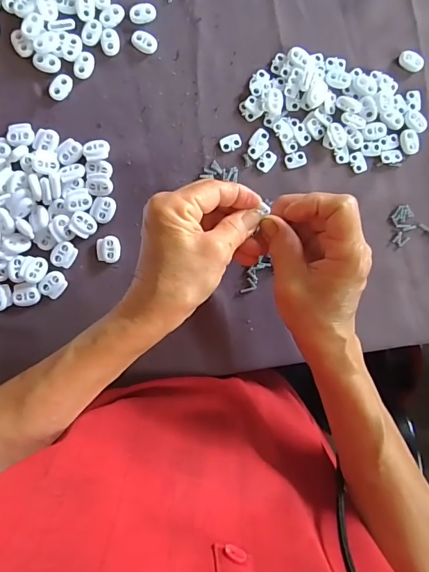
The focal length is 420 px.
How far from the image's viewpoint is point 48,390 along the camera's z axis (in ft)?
0.863

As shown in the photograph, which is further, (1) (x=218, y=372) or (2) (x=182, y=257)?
(1) (x=218, y=372)

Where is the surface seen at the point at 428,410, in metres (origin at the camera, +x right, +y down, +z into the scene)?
(0.496, 0.283, 1.012)

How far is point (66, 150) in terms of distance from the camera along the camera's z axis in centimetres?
33.9

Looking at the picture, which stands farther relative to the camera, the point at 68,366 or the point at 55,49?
the point at 55,49

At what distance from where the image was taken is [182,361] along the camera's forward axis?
1.191 feet

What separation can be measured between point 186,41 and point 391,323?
312 millimetres

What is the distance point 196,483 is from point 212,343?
4.47 inches

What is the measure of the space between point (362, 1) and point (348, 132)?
127mm

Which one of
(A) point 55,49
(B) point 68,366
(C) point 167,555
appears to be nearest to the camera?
(C) point 167,555

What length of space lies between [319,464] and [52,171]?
0.325 meters

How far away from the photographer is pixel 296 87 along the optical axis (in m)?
0.353

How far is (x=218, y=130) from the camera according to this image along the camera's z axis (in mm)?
353

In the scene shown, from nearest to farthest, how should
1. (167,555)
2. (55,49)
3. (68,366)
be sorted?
(167,555), (68,366), (55,49)

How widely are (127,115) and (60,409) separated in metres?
0.238

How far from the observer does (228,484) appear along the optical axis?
296 millimetres

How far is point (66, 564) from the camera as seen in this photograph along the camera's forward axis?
199 mm

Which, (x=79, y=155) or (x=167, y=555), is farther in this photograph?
(x=79, y=155)

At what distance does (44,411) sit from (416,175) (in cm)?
35.8

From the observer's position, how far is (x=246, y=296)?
367 millimetres

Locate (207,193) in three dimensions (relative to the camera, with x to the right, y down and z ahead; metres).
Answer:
(-0.005, -0.062, 0.269)

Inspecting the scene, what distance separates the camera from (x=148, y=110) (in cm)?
34.8

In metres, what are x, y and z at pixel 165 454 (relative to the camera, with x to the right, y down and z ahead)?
(-0.034, 0.113, 0.297)
